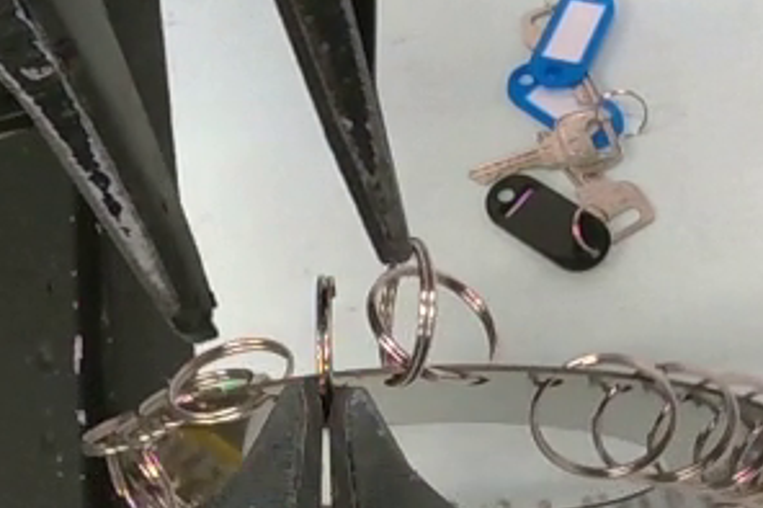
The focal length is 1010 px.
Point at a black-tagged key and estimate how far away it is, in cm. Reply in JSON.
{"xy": [521, 202], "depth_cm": 35.7}
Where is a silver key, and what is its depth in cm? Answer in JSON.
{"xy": [609, 197], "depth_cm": 35.3}
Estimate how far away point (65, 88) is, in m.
0.128
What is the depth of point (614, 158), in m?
0.360
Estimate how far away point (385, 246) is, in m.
0.146
